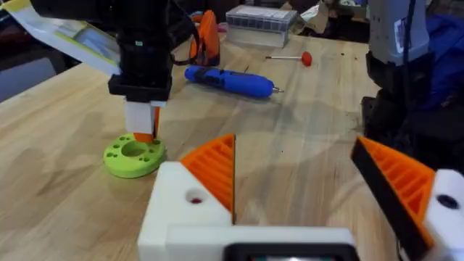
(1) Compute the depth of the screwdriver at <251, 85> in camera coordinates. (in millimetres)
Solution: 543 mm
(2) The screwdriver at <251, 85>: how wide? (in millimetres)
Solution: 43 mm
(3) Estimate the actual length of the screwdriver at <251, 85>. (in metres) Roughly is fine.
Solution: 0.23 m
